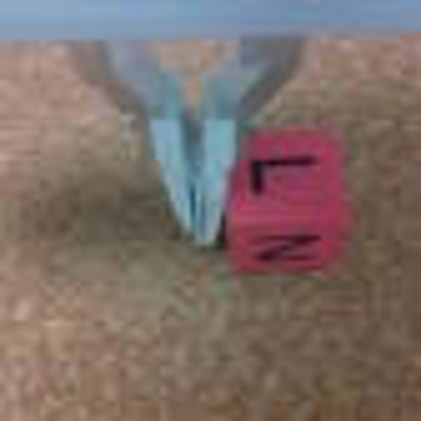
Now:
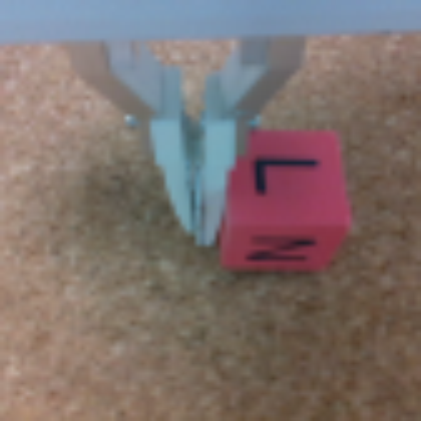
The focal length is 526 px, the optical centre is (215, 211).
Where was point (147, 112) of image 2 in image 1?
moved
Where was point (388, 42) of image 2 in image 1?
out of view
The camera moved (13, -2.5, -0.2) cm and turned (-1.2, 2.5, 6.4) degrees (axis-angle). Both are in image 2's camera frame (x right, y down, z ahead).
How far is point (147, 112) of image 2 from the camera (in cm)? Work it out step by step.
In image 1: it moved, so can't triangulate
Depth: about 14.4 cm
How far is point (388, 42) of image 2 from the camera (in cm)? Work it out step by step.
In image 1: out of view, so can't triangulate
Depth: about 22.7 cm
